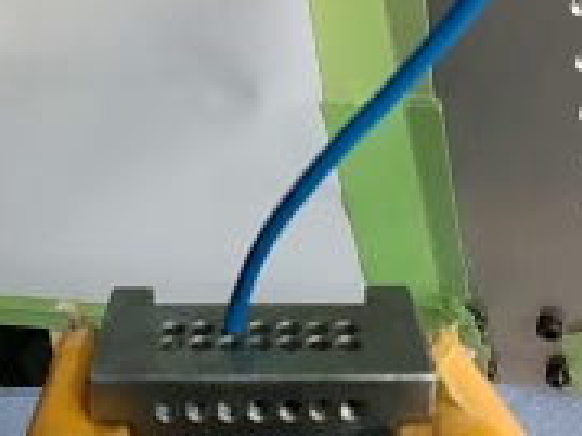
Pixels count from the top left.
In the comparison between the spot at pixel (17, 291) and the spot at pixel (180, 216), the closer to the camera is the spot at pixel (180, 216).
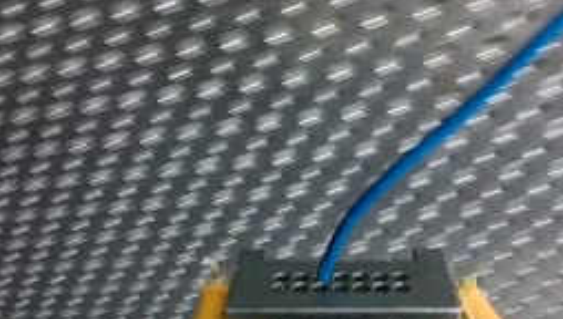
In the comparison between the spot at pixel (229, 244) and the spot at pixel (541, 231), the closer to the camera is the spot at pixel (541, 231).
